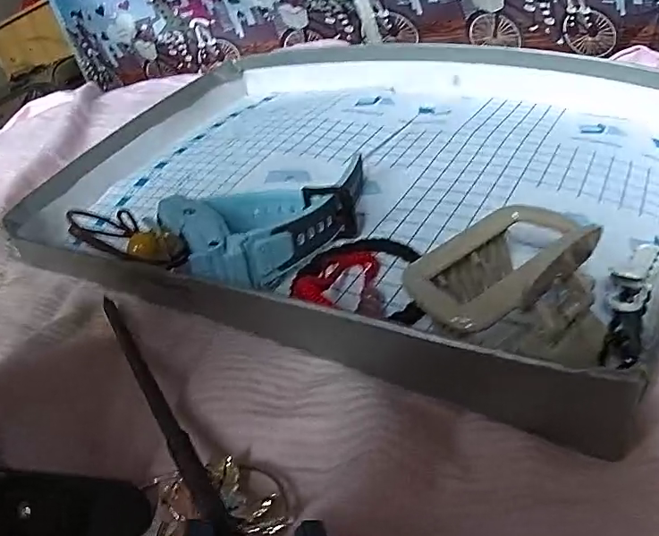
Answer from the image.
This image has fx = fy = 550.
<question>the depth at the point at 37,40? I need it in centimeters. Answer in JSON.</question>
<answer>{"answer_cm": 139.5}</answer>
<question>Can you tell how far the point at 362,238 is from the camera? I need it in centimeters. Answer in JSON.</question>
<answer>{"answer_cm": 23.1}</answer>
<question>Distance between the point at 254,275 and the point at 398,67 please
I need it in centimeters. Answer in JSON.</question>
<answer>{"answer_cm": 23.1}</answer>
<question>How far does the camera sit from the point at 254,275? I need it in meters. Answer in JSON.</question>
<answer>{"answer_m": 0.205}</answer>
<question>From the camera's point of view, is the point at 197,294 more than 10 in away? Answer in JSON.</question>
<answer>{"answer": false}</answer>
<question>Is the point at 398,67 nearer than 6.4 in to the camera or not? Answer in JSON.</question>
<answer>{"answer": false}</answer>
